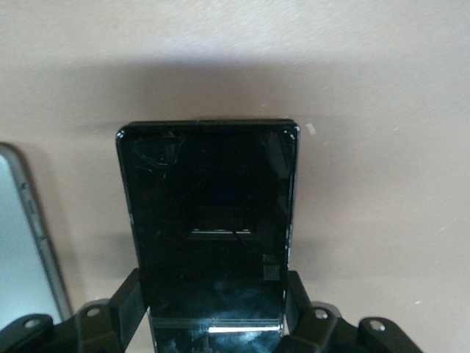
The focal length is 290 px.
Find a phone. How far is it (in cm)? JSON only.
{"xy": [209, 183], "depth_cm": 11.3}
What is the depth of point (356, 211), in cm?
15.1
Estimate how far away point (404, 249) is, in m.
0.161
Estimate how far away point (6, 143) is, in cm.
13.8
